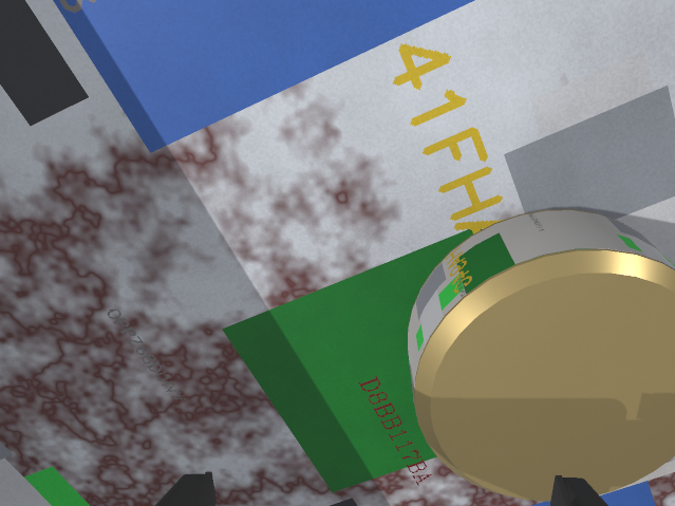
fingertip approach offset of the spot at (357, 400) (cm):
6.9
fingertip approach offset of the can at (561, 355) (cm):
3.5
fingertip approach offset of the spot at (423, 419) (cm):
3.6
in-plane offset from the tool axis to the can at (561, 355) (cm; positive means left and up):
-4.6, 0.9
